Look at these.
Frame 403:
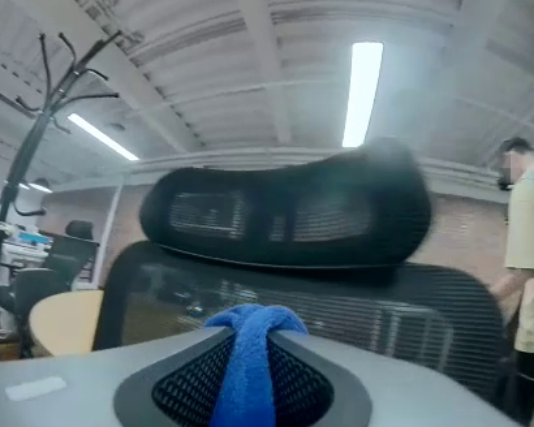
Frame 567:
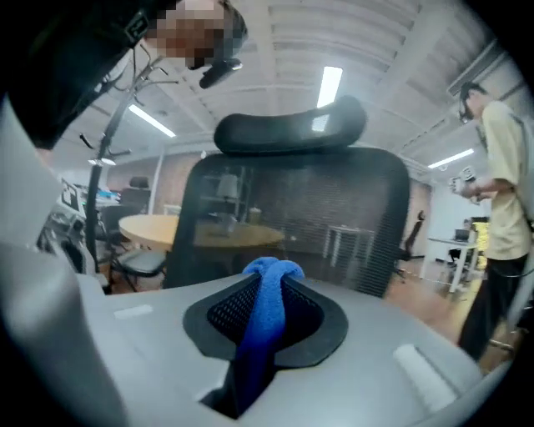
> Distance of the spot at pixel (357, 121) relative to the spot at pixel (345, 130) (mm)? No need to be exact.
roughly 35 mm
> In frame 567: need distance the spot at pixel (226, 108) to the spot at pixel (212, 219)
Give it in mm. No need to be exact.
roughly 3007 mm
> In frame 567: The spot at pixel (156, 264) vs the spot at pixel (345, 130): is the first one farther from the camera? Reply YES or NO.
YES
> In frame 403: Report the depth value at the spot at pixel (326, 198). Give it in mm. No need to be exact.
roughly 207 mm
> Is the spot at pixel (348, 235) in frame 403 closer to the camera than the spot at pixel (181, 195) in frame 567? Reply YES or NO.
YES
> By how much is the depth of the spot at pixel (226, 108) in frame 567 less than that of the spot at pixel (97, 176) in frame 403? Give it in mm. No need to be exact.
1861 mm
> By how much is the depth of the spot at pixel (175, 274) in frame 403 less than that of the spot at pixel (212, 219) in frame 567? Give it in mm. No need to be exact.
42 mm
